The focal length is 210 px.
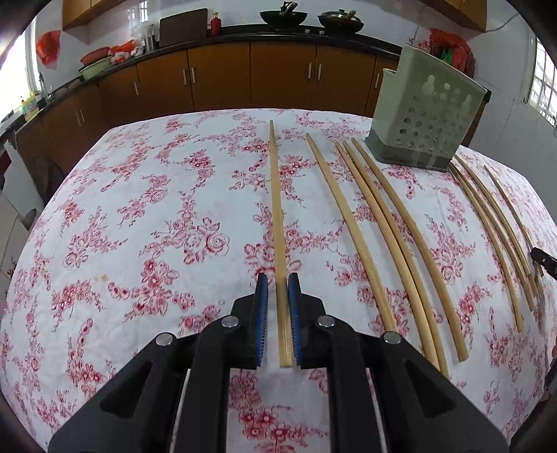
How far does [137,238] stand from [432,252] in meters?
0.24

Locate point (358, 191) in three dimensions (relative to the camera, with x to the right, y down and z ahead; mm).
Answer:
(75, -32, 188)

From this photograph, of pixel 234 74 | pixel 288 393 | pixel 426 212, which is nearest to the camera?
pixel 288 393

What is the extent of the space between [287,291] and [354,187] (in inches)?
4.75

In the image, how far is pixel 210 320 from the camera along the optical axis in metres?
0.11

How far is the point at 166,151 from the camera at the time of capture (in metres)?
0.22

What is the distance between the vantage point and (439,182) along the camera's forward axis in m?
0.21

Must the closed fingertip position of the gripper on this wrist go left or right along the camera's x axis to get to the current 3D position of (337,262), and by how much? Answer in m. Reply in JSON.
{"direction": "right", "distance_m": 0.040}

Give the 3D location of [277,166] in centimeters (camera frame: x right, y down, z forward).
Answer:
(-0.1, -5.9, 20.4)

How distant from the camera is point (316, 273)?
135 mm

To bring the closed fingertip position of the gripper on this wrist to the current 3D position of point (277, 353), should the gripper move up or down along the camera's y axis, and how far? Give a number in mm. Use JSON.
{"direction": "down", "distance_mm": 34}

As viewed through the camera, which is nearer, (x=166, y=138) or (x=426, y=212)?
(x=426, y=212)

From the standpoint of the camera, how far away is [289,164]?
0.679 feet

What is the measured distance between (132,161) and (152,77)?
128.1 centimetres

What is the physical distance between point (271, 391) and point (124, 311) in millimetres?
104

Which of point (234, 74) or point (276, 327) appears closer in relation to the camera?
point (276, 327)

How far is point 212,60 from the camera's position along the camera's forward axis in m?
0.93

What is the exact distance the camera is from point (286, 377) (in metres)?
0.09

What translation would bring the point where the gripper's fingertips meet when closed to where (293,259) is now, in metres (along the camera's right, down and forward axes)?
(0.010, -0.013, 0.011)

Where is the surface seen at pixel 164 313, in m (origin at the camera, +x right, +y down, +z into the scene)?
(-0.069, 0.053, 0.111)

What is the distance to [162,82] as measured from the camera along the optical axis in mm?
985

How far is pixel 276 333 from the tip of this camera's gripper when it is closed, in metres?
0.03

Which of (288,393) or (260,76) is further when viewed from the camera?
(260,76)

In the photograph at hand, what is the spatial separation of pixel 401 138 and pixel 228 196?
196mm

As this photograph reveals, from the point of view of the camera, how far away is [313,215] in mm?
166

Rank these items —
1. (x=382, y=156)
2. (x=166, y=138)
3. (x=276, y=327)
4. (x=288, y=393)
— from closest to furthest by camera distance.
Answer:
(x=288, y=393) < (x=276, y=327) < (x=382, y=156) < (x=166, y=138)

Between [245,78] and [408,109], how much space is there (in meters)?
1.20
